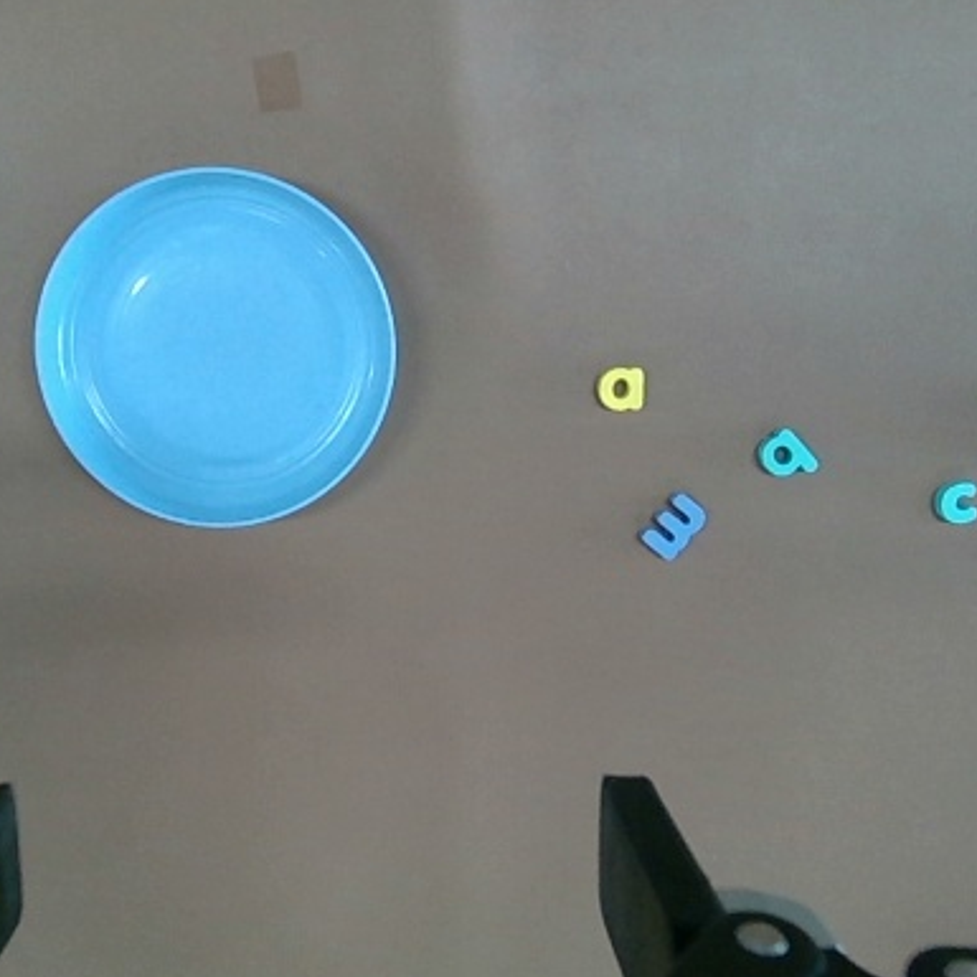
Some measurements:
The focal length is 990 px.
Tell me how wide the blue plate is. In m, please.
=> 0.197
